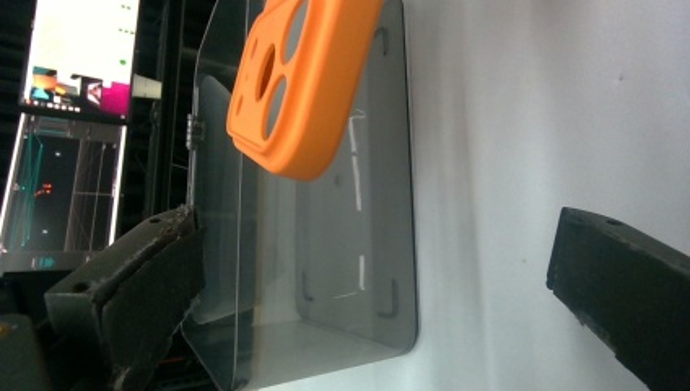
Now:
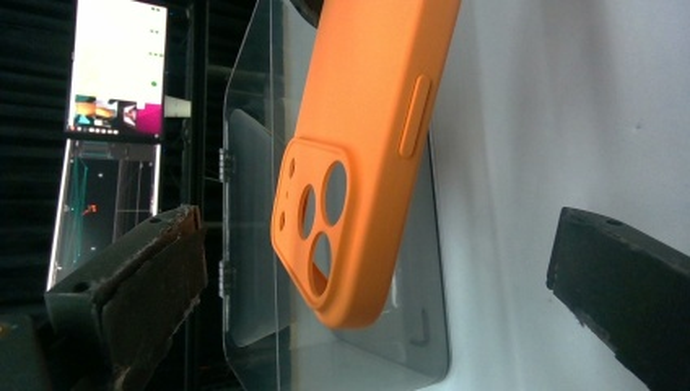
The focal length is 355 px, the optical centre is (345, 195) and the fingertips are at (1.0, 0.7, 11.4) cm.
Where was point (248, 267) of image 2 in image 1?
[213, 250]
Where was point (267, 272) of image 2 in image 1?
[232, 253]
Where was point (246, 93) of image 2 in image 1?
[219, 65]
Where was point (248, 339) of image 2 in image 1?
[208, 316]
